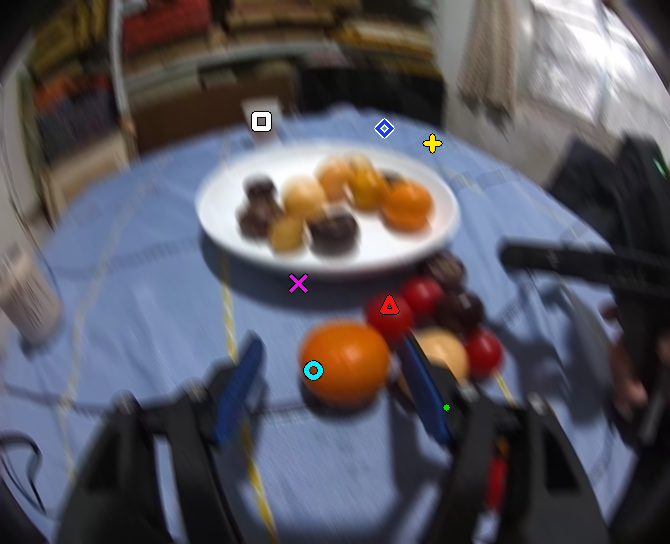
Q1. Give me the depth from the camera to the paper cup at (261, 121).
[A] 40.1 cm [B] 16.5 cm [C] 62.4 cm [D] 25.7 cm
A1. A

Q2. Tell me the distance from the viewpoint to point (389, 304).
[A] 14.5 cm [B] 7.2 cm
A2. A

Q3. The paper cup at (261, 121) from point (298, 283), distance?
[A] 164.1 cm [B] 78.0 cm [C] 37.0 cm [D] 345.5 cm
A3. C

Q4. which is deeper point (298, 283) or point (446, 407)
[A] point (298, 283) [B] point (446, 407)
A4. A

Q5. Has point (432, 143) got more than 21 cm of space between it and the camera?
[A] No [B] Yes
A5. B

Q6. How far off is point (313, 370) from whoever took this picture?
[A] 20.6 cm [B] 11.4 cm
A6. B

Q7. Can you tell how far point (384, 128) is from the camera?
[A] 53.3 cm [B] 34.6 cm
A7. A

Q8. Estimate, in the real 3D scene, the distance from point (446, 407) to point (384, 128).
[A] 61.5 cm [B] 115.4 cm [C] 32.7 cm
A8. A

